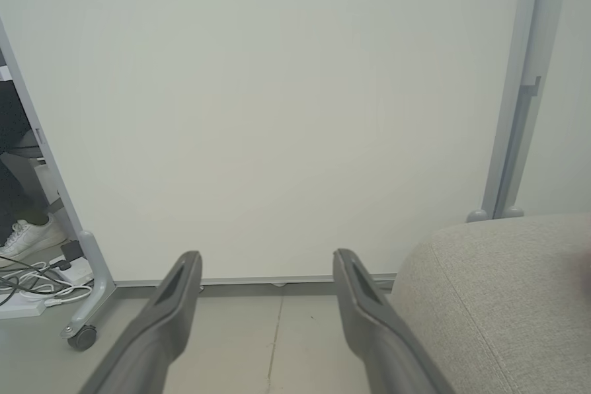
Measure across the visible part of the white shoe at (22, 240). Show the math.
True size ≈ 12.4 cm
Opposite edges: (15, 224), (28, 254)
Size in pixels = √((28 - 15)² + (254 - 224)²) = 33 px
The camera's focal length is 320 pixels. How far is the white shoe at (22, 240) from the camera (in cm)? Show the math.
Depth = focal length · true size / size in pixels = 320 · 12.4 / 33 = 120.2 cm
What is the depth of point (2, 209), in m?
1.15
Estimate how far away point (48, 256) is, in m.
1.21
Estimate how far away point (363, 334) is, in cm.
8.1
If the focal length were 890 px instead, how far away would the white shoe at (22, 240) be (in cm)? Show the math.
Depth = focal length · true size / size in pixels = 890 · 12.4 / 33 = 334.4 cm
